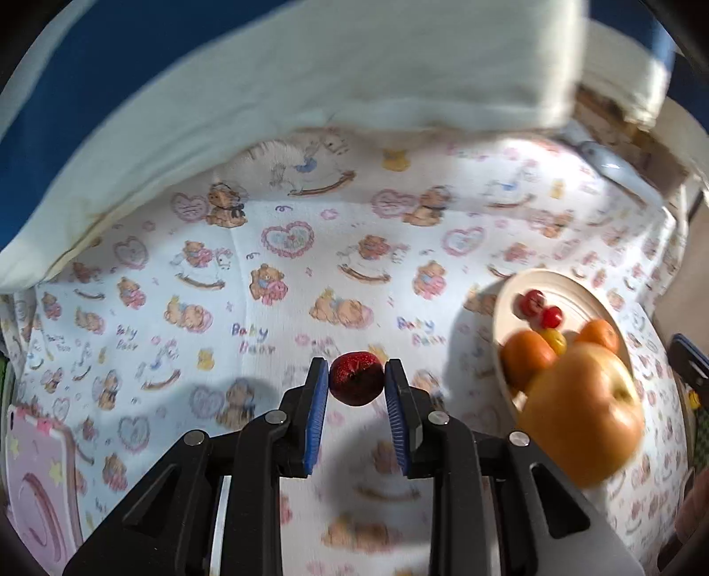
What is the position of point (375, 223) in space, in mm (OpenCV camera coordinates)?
(15, -48, 177)

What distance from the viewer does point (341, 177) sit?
0.143 m

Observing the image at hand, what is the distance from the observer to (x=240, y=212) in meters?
0.156

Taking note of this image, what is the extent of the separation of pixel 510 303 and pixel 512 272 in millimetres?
37

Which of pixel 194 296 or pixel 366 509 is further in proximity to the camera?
pixel 194 296

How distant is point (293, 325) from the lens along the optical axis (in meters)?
0.206

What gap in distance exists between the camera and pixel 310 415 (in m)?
0.082

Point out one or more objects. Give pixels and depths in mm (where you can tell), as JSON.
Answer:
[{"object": "dark red strawberry", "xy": [356, 378], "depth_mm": 124}, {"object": "pink case", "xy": [36, 479]}]

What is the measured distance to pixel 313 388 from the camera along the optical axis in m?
0.098

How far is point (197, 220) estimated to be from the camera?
0.155 metres

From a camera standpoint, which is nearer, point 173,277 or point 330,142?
point 330,142

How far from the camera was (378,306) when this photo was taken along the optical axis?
8.58 inches

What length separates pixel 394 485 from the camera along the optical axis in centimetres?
14.1

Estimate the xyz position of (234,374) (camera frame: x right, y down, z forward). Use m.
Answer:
(-0.086, 0.057, 0.179)

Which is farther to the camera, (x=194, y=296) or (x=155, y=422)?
(x=194, y=296)

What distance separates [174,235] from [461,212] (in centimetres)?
20.3

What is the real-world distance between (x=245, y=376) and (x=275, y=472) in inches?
5.14

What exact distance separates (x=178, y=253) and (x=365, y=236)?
0.459 ft
